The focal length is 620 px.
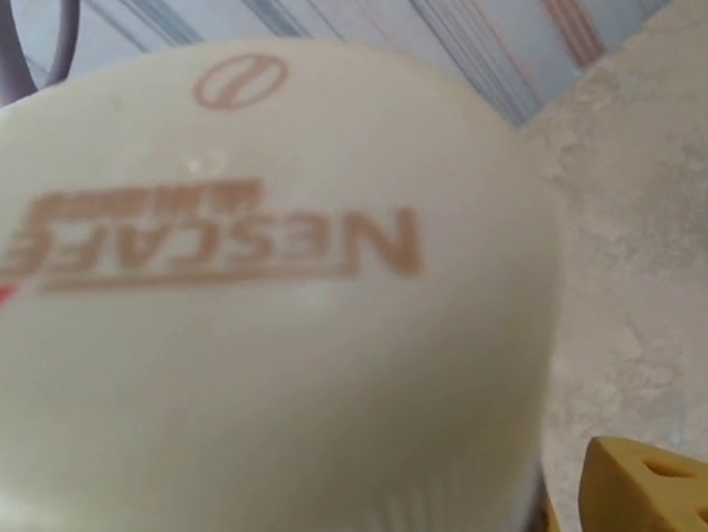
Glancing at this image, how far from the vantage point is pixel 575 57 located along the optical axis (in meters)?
0.655

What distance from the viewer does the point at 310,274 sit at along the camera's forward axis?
5.6 centimetres

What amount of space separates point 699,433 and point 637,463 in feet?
1.138

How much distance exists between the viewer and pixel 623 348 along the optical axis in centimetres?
42.8

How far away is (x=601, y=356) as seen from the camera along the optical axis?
0.435 m

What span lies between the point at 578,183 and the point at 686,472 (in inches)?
19.17

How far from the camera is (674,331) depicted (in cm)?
41.0

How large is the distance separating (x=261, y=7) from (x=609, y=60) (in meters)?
0.334

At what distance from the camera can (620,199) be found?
492 millimetres

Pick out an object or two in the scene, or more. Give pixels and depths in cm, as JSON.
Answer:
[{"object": "white cap", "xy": [219, 295], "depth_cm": 5.6}]

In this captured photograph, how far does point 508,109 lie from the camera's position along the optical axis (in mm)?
676

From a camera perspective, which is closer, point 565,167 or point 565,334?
point 565,334

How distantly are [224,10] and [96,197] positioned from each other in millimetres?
539

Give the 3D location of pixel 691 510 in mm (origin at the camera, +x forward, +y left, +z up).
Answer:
(67, -37, -27)

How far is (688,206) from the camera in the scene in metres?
0.449

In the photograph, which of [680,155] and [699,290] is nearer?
[699,290]

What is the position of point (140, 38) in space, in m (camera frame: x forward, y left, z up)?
(0.546, 0.187, 0.200)

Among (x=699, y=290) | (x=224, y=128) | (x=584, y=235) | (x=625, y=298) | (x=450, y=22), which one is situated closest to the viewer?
(x=224, y=128)
